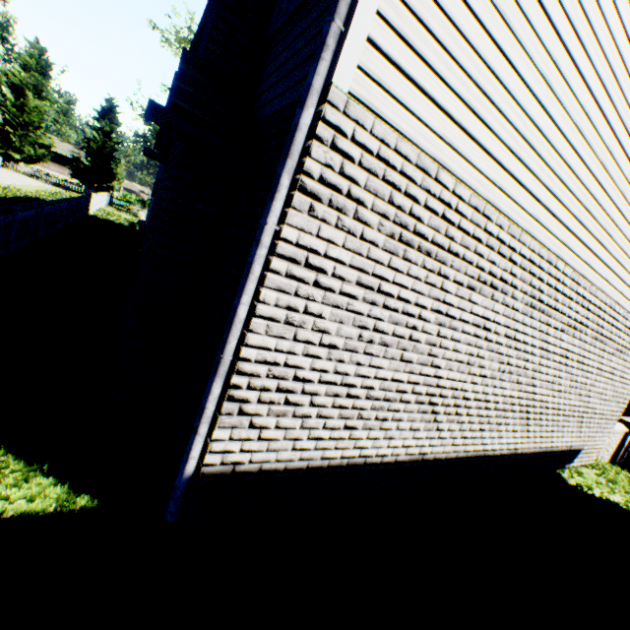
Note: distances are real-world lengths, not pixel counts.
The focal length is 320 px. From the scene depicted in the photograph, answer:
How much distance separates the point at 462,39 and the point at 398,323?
2284 millimetres

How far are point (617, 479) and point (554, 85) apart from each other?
31.0 feet

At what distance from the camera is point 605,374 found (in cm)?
641

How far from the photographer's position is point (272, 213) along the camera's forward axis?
2.17 metres

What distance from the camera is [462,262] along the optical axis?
3.20 m

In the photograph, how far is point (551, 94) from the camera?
3.03 metres

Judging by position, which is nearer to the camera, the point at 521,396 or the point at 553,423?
the point at 521,396

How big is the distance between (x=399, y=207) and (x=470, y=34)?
1351mm

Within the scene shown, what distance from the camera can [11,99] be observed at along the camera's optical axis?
111 ft

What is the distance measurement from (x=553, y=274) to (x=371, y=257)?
3.06 meters

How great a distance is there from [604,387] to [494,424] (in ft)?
12.8

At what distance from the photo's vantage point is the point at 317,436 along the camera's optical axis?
9.91 feet

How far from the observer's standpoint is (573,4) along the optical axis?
2.80 metres

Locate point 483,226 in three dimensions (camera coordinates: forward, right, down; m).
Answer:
(3.19, 1.71, -0.89)

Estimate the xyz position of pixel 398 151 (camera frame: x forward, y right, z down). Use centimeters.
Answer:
(243, 64, -127)

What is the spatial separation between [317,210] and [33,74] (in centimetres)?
4914

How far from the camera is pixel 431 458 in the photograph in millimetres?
4176

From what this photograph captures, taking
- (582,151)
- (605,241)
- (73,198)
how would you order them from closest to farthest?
1. (582,151)
2. (605,241)
3. (73,198)

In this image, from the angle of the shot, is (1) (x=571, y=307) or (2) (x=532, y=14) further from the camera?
(1) (x=571, y=307)

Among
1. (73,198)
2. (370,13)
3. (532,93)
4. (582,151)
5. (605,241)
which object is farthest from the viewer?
(73,198)

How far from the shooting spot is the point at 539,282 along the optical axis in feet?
13.3

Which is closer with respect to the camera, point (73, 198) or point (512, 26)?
point (512, 26)

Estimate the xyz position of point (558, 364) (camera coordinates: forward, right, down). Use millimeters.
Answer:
(5148, 3982, 812)
